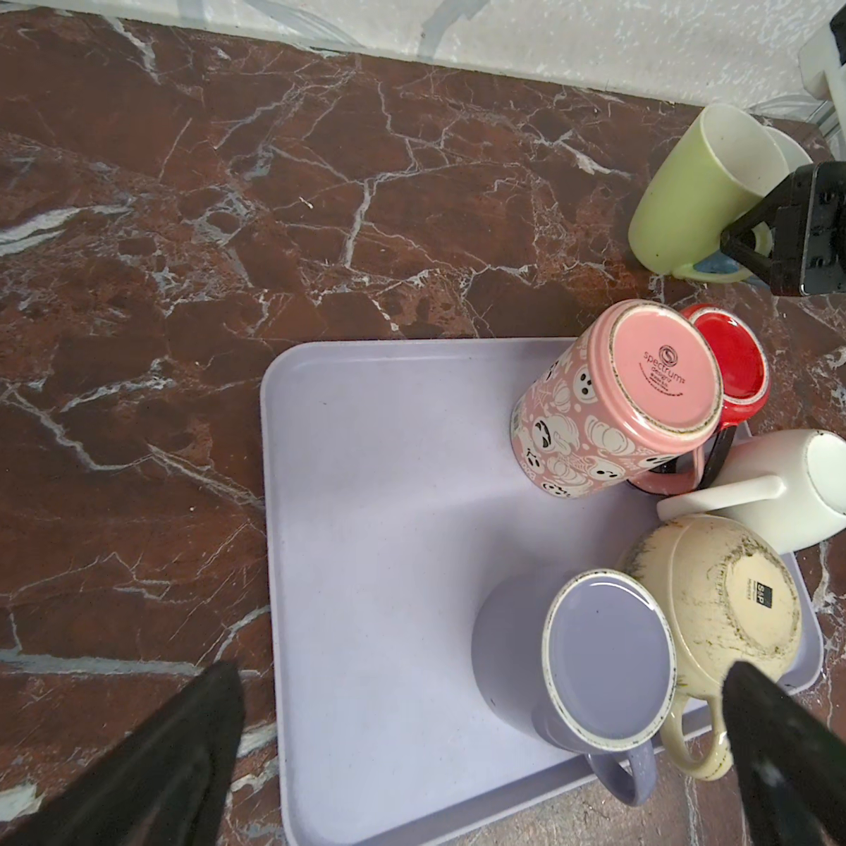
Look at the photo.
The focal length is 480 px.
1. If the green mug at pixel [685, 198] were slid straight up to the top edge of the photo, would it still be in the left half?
no
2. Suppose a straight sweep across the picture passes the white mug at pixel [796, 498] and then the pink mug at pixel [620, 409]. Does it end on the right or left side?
left
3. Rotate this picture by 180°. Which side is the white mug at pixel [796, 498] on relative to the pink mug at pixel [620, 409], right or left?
left
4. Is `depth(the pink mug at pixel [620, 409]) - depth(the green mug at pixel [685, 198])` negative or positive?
negative
